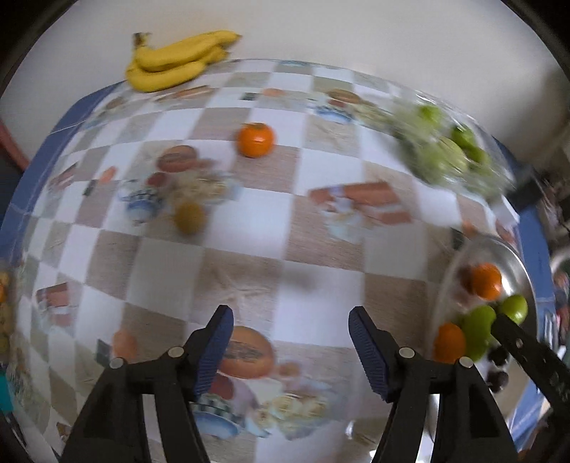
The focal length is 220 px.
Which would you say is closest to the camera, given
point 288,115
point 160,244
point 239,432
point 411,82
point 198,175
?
point 239,432

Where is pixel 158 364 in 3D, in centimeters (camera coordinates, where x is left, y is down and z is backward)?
(4.8, 4.2, -6.2)

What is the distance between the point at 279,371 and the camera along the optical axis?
0.142 meters

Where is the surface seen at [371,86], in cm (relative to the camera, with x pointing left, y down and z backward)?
(-13.7, -27.2, -26.8)

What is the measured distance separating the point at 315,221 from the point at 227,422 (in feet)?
0.588

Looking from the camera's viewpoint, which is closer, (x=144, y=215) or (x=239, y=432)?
(x=239, y=432)

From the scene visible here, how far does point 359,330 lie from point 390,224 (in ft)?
0.413

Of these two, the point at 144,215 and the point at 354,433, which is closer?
the point at 354,433

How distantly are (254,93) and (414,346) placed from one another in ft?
1.138

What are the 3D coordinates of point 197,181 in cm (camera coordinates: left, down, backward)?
(8.7, -6.6, -19.0)

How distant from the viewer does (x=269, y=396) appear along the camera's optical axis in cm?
13.4

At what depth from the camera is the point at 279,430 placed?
0.124m

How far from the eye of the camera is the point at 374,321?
0.515 ft

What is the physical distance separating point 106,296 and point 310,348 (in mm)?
187

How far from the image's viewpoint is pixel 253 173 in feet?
0.639

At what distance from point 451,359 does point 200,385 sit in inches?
6.98

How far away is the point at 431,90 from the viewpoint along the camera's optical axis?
276 mm

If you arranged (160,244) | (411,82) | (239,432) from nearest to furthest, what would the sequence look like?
(239,432)
(160,244)
(411,82)

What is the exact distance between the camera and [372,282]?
16.8 centimetres

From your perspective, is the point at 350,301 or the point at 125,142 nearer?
the point at 350,301

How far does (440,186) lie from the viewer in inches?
8.19

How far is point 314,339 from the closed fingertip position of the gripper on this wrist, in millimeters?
41

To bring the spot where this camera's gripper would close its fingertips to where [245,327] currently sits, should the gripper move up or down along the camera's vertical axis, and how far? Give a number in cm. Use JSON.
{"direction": "down", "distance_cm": 2.2}

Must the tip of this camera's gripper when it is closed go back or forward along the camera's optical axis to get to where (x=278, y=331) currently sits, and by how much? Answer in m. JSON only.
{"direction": "forward", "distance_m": 0.021}

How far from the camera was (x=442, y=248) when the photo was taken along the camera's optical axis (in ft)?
0.598

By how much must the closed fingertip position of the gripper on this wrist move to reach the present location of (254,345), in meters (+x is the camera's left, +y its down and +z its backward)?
(0.024, 0.034, -0.017)
